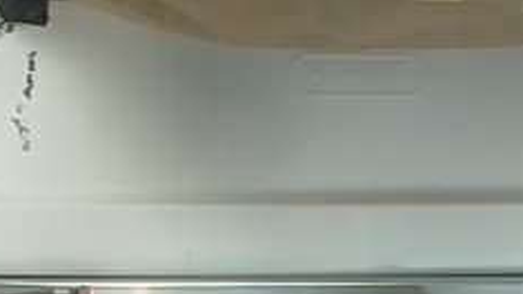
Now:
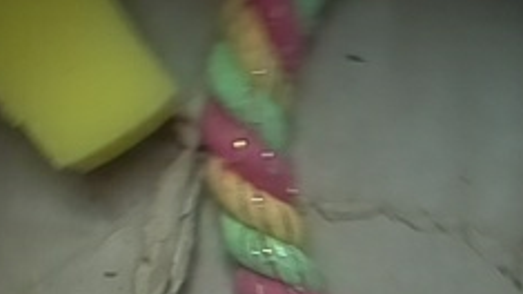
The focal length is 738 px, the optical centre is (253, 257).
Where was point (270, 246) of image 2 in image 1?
out of view
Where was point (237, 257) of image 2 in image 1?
out of view
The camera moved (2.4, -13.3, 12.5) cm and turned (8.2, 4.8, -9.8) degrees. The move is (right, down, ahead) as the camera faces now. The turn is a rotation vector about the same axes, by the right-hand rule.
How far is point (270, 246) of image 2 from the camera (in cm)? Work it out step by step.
Match in image 1: out of view, so can't triangulate
Depth ≈ 15.6 cm
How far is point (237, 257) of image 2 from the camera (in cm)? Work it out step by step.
Match in image 1: out of view, so can't triangulate
Depth ≈ 15.9 cm
